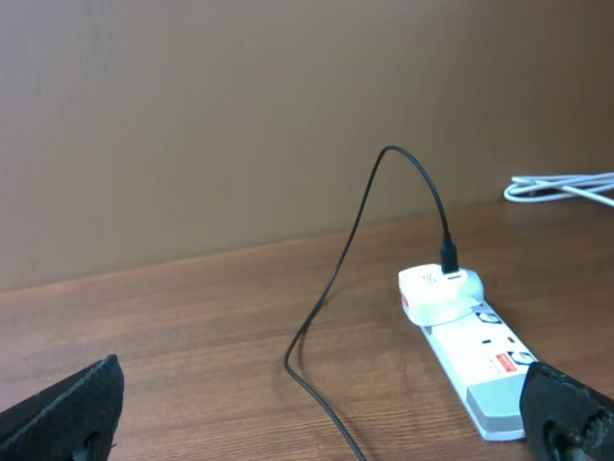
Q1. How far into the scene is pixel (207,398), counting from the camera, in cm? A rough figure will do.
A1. 36 centimetres

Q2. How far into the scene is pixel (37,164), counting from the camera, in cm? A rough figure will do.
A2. 58 centimetres

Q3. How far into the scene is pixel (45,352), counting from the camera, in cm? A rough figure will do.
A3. 48 centimetres

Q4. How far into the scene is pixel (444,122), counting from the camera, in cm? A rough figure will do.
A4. 58 centimetres

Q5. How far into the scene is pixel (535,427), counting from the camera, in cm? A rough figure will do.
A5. 9 centimetres

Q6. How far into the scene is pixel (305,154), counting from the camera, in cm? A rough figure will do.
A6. 59 centimetres

